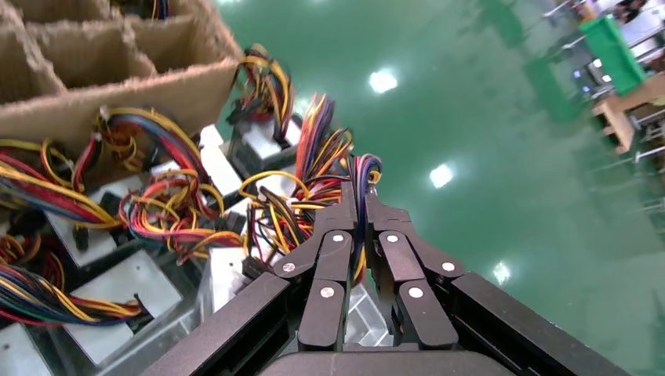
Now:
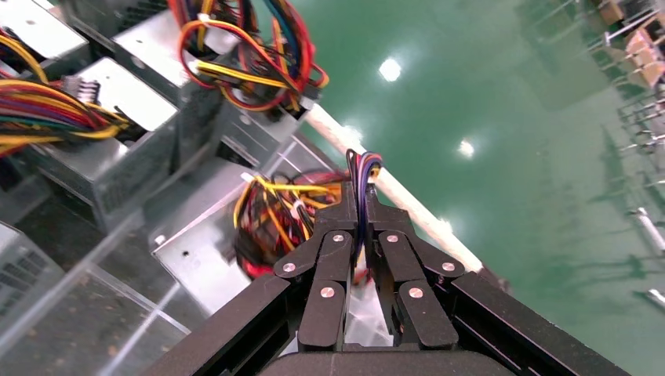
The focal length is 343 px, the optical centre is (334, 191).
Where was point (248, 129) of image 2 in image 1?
hidden
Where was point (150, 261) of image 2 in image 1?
hidden
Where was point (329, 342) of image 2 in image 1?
on the gripper
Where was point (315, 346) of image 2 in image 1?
on the gripper
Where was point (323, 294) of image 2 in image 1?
on the gripper
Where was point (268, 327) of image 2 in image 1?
on the gripper
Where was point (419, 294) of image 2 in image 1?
on the gripper
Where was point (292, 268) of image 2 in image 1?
on the gripper
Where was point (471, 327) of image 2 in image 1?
on the gripper
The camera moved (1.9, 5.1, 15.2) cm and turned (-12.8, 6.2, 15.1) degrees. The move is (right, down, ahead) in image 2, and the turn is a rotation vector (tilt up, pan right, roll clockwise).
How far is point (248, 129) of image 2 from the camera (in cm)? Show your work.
Match in image 1: hidden, so can't triangulate
Estimated depth ~ 33.7 cm
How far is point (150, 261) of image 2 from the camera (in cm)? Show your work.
Match in image 1: hidden, so can't triangulate
Estimated depth ~ 34.5 cm
